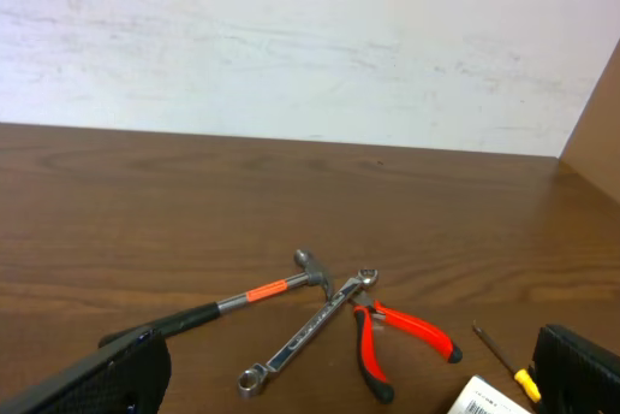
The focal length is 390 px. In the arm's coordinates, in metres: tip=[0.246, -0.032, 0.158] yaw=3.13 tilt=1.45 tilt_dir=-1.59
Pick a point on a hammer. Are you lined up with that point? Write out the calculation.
Hammer: pixel (233, 300)
Where the gripper would land, going straight down: below the picture
Error right in the picture ≈ -0.073 m
Error up in the picture ≈ 0.168 m
Picture right, in the arm's axes = (cos(yaw), sin(yaw)) = (cos(3.13), sin(3.13)) = (-1.000, 0.012)
Picture up, in the arm's axes = (-sin(yaw), cos(yaw)) = (-0.012, -1.000)
Move = error right × picture right + error up × picture up = -0.073 × (-1.000, 0.012) + 0.168 × (-0.012, -1.000) = (0.071, -0.169) m
Target = tip + move = (0.246, -0.032) + (0.071, -0.169) = (0.317, -0.201) m
Length of the move = √(0.071² + (-0.169)²) = 0.183 m
Lined up (within 0.02 m)? 0.183 ≥ 0.02, so no
